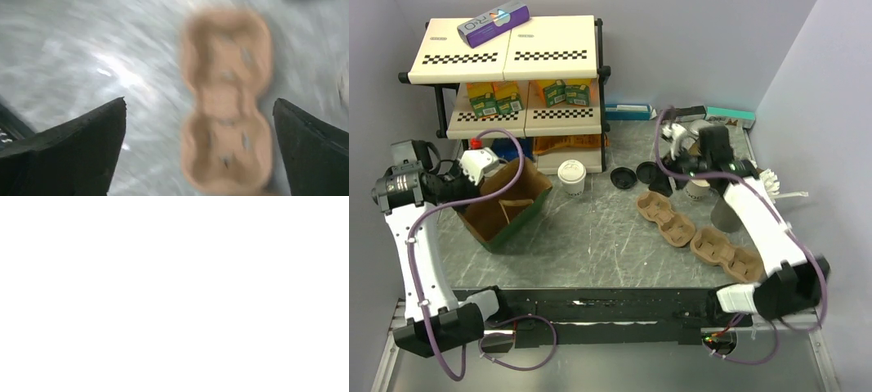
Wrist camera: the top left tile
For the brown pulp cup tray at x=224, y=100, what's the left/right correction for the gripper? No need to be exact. Right 2 cm
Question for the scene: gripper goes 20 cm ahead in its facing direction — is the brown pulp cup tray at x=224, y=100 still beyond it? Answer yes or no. No
